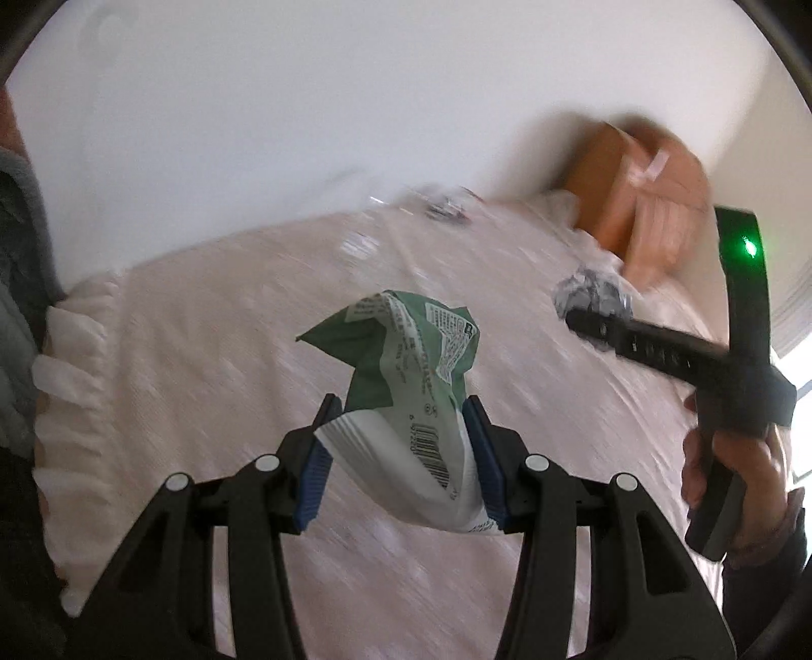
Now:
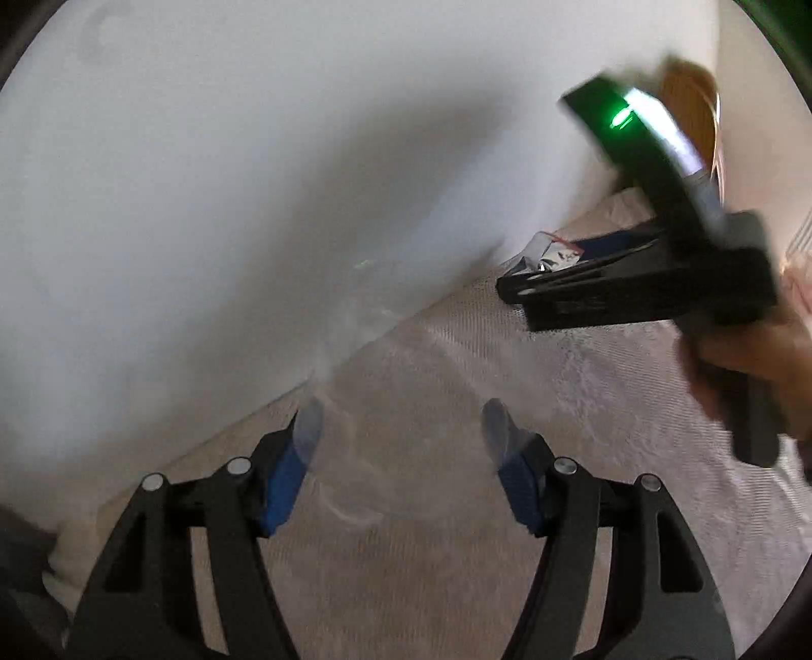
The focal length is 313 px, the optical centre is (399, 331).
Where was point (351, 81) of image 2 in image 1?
[380, 72]
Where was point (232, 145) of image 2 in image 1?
[326, 80]
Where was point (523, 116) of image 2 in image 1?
[465, 109]
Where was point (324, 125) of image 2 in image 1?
[363, 86]
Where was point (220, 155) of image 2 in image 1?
[320, 82]
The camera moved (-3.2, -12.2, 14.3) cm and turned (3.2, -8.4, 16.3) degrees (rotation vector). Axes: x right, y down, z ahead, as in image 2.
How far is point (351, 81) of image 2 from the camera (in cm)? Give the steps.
Match in image 1: (380, 72)
Lens distortion: too large to triangulate
Depth ≈ 9.4 cm
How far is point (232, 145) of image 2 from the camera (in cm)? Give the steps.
Match in image 1: (326, 80)
Lens distortion: too large to triangulate
Depth ≈ 8.7 cm
